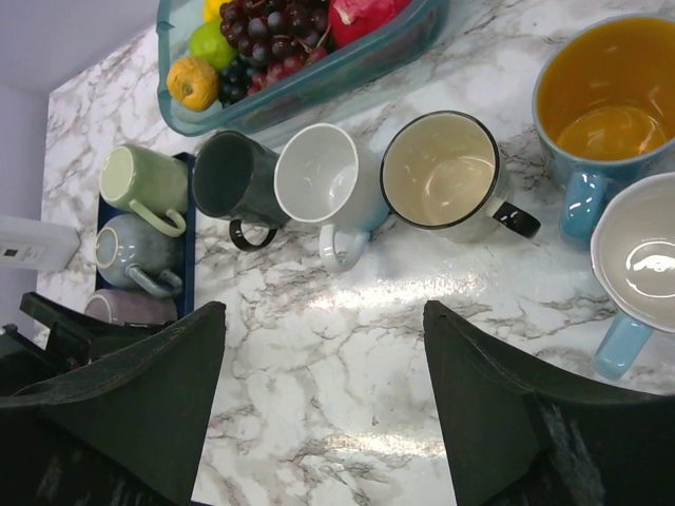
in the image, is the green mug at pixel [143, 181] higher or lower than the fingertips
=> higher
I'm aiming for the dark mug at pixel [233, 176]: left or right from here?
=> left
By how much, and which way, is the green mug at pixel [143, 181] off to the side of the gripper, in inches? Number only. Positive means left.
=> +9.2
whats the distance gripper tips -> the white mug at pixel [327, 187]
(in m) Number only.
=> 0.303
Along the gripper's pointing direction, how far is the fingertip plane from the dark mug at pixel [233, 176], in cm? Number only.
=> 26.4
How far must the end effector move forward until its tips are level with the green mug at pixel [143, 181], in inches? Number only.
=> 12.5
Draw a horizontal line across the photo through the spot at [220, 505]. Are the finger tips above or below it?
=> above
